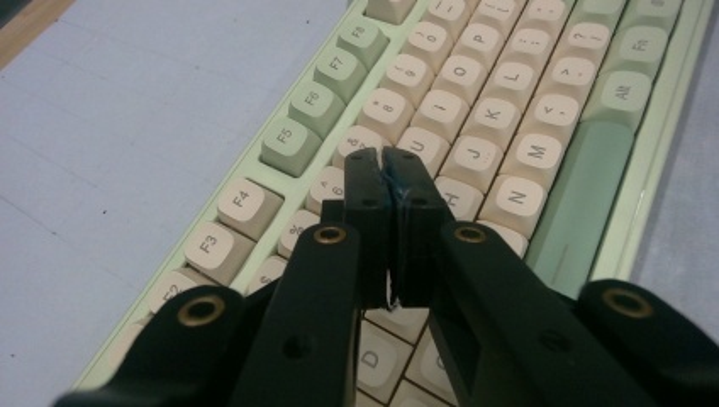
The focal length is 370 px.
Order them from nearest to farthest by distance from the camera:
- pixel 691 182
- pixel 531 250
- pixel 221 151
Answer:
1. pixel 531 250
2. pixel 691 182
3. pixel 221 151

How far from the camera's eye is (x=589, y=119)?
0.433 ft

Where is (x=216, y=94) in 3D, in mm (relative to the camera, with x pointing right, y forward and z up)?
(-83, 211, 63)

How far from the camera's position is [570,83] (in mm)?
133

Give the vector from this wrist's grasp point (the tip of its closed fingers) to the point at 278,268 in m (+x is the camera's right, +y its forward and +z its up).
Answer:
(-0.031, 0.010, -0.025)

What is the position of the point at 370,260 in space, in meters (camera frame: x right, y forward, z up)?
(0.002, 0.084, -0.013)

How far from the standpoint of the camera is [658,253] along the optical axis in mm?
131

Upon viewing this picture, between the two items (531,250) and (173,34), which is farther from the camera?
(173,34)

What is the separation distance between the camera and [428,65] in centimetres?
14.6

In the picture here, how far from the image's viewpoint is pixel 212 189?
18.2cm

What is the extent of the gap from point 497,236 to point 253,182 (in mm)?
97

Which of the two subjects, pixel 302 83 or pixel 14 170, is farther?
pixel 14 170

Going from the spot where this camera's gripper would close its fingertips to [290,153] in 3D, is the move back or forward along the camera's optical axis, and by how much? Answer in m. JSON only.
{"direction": "forward", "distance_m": 0.027}

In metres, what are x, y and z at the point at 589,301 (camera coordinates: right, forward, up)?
(0.039, 0.062, -0.016)

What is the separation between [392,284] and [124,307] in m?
0.137

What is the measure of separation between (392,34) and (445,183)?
3.09 inches

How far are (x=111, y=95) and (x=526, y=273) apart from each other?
25.9cm

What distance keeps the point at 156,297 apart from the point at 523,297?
10.9cm

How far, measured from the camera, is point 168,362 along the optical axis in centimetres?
5.1

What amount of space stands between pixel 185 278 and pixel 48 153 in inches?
6.66

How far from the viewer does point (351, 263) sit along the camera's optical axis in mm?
68

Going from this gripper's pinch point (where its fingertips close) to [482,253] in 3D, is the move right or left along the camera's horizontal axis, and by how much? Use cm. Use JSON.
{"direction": "right", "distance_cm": 1.9}

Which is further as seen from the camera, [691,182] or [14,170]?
[14,170]

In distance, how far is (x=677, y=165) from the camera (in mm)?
143

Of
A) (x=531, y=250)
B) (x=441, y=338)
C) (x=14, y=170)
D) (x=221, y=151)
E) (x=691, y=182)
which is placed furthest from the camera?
(x=14, y=170)

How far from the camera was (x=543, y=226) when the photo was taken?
0.389 ft

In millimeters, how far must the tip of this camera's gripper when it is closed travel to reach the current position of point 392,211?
23
